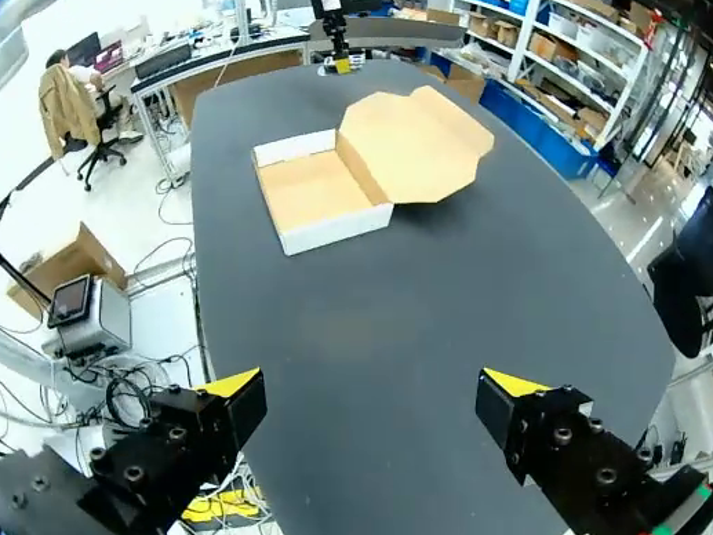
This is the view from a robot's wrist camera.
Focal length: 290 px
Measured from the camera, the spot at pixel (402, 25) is 157.4 centimeters away.
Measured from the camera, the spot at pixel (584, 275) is 36.3 centimeters away.
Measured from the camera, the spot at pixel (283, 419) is 24.9 centimeters away.
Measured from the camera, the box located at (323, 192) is 41.8 centimeters away.
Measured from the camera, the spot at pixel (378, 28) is 155.9 centimeters away.
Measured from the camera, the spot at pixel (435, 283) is 34.1 centimeters away.
